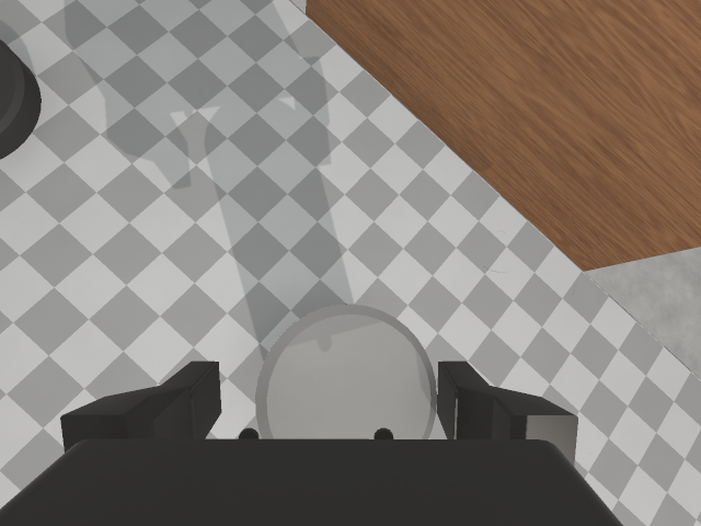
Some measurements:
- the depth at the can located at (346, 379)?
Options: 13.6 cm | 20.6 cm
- 13.6 cm
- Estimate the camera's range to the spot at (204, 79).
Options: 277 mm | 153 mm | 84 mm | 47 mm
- 277 mm
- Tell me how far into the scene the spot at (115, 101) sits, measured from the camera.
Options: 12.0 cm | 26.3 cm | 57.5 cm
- 26.3 cm
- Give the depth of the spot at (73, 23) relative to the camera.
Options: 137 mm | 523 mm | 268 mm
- 268 mm
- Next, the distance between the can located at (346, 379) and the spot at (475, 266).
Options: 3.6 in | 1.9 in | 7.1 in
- 7.1 in
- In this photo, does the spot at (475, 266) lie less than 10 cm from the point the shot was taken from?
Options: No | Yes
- No
